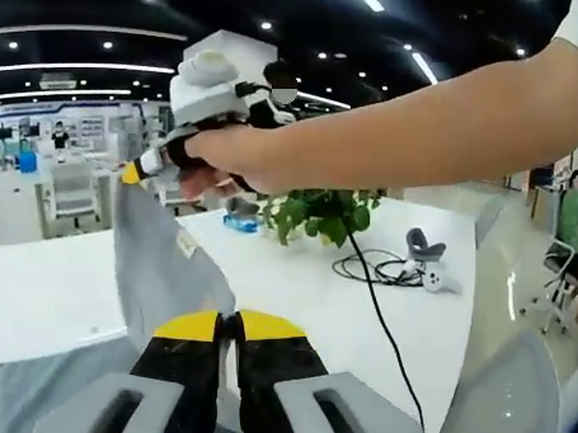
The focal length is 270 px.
Q: Depth of the surface at (268, 250) from the viewer? Reply in plain English.
A: It's about 3.0 feet away.
Q: Depth of the surface at (125, 111) from the viewer? Reply in plain English.
A: It's about 16.6 feet away.
Q: Depth of the surface at (144, 60) from the viewer? Reply in plain English.
A: It's about 12.9 feet away.
Q: Depth of the surface at (183, 102) from the viewer? Reply in plain English.
A: It's about 0.8 feet away.
Q: Depth of the surface at (230, 106) from the viewer? Reply in plain English.
A: It's about 0.8 feet away.
Q: Depth of the surface at (229, 43) from the viewer? Reply in plain English.
A: It's about 9.8 feet away.
